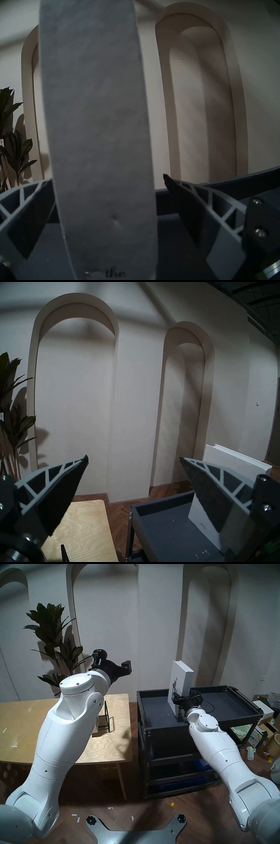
Query: Range to the surface at x=204, y=269, in metres? Leave out the unit.
Result: 0.170
Query: Estimate the distance from the camera to the book at x=96, y=112. Use metres. Leave out the unit.
Result: 0.055
Query: Report the depth value at the surface at x=141, y=8. Use metres. Leave out the unit.
Result: 1.245
Query: Distance of the surface at x=0, y=20 from the lens, in metres? Leave out the unit.
Result: 1.062
Query: the surface at x=118, y=222 further from lens than the surface at x=28, y=71
Result: No
Query: distance from camera to the surface at x=233, y=68, in metres? Leave out the unit.
Result: 1.462
Query: Say whether the surface at x=174, y=30 is located less than 0.6 m from the camera that shot this.
Result: No
